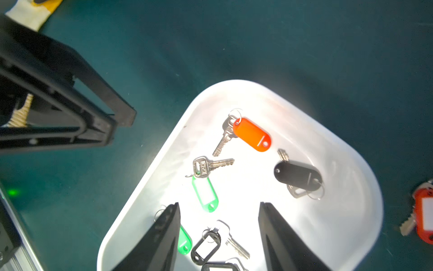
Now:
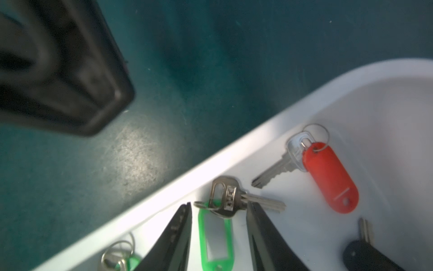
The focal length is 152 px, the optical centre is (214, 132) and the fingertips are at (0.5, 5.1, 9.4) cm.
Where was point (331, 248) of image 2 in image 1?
[267, 172]
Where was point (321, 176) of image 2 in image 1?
[245, 136]
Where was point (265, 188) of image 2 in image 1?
[220, 155]
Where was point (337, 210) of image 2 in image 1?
[261, 151]
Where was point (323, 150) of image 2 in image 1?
[241, 121]
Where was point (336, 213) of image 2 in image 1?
[261, 152]
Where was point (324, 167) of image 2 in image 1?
[245, 130]
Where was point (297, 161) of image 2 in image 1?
[231, 133]
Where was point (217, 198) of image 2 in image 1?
[197, 170]
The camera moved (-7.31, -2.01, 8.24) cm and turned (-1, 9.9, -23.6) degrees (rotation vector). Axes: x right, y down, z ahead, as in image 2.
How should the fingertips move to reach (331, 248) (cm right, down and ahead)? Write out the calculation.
In image 1: (267, 172)
Lens distortion: small
With the camera's turn undone = (267, 172) rotated by (1, -9.9, 23.6) degrees = (221, 180)
Shift in x = 221 − 331 = -110 px
Pixels from centre = 221 − 214 = 7 px
Depth = (focal length × move right − pixels from centre × move ahead) / shift = (152 × (-7.31) − 7 × 8.24) / (-110) = (-1111.12 − 57.68) / (-110) = -1168.8 / (-110) = 10.6 cm
Right of the camera ≈ 8.2 cm
Down from the camera ≈ 7.6 cm
From the fingertips = (right, down, depth) − fingertips = (8.2, 7.6, 10.6) − (0.5, 5.1, 9.4) = (7.7, 2.5, 1.2) cm
Would the fingertips close on that exact spot? no
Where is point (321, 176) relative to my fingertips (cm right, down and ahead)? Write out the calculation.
In image 1: (245, 136)
Lens distortion: small
With the camera's turn undone = (245, 136) rotated by (1, -9.9, 23.6) degrees = (215, 140)
Shift in x = 215 − 321 = -106 px
Pixels from centre = 215 − 214 = 1 px
Depth = (focal length × move right − pixels from centre × move ahead) / shift = (152 × (-7.31) − 1 × 8.24) / (-106) = (-1111.12 − 8.24) / (-106) = -1119.36 / (-106) = 10.6 cm
Right of the camera ≈ 7.5 cm
Down from the camera ≈ 2.9 cm
From the fingertips = (right, down, depth) − fingertips = (7.5, 2.9, 10.6) − (0.5, 5.1, 9.4) = (7.0, -2.2, 1.2) cm
Would the fingertips close on that exact spot? no
